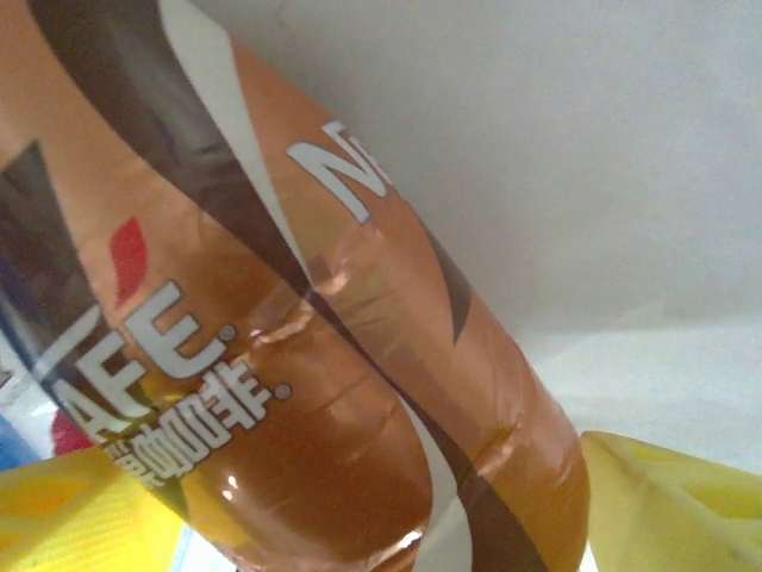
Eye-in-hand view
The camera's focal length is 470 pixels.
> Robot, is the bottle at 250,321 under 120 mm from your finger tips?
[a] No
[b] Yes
[b] Yes
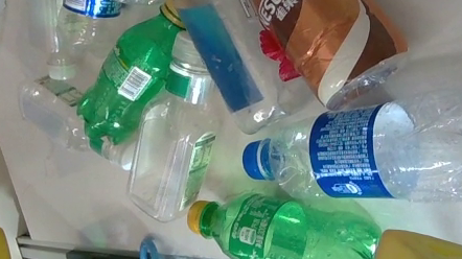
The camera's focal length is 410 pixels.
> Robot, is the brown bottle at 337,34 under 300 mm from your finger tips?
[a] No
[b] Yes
[b] Yes
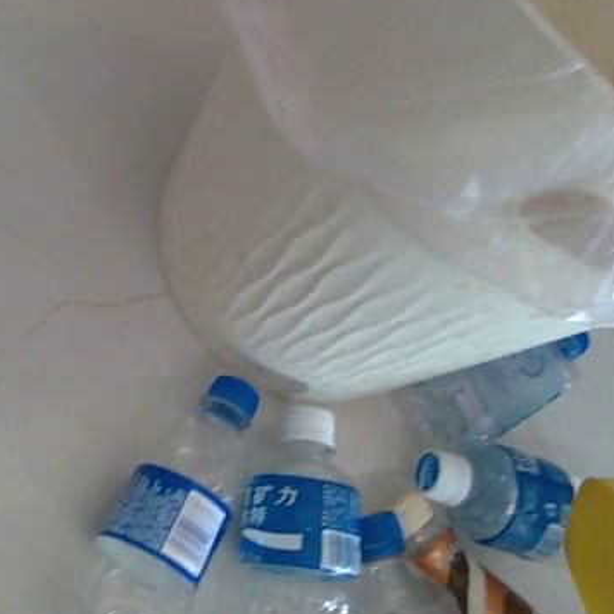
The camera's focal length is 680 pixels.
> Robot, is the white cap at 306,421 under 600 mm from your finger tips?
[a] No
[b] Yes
[b] Yes
